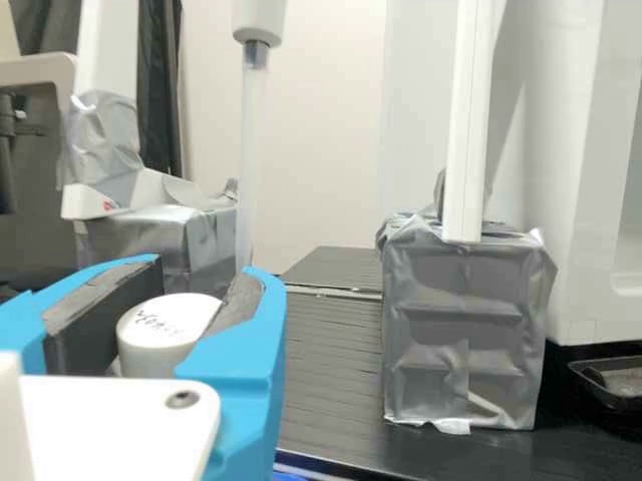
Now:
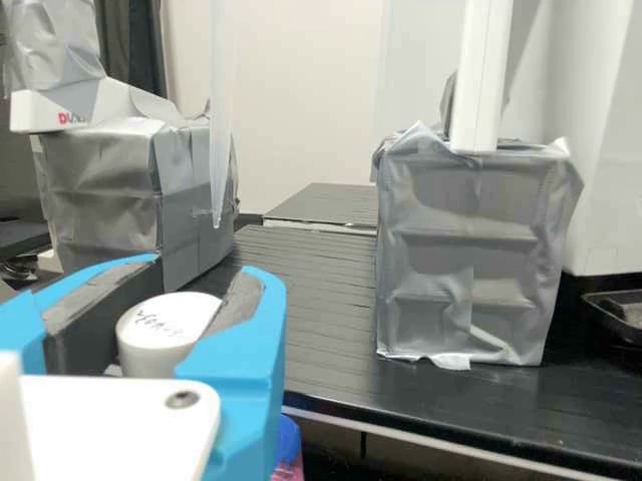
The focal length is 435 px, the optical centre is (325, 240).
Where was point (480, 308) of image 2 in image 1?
[476, 376]
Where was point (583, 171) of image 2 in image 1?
[559, 253]
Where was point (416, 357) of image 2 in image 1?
[421, 422]
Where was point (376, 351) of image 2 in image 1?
[384, 416]
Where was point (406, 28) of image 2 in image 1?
[403, 116]
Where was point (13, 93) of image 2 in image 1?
[66, 186]
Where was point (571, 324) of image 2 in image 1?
[561, 389]
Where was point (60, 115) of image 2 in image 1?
[105, 204]
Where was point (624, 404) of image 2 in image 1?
[608, 465]
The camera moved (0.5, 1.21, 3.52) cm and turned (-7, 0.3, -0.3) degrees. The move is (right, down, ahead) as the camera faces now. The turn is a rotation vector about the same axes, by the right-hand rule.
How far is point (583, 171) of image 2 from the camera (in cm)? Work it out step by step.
Same point in image 1: (559, 253)
Lens distortion: small
Corrected for the turn = (559, 253) rotated by (7, -0.3, 0.3) degrees = (557, 201)
Shift in y = 201 - 171 = 30 px
Pixels from centre = 201 - 240 = -39 px
Depth = (focal length * move down - pixels from centre * move ahead) / shift = (435 * 1.21 - (-39) * 3.52) / 30 = (526.35 - (-137.28)) / 30 = 663.63 / 30 = 22.1 cm
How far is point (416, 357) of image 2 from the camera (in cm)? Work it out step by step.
Same point in image 1: (421, 422)
Lens distortion: small
Corrected for the turn = (421, 422) rotated by (7, -0.3, 0.3) degrees = (414, 363)
Shift in y = 363 - 357 = 6 px, too small to triangulate
Depth by eye ~ 23.0 cm
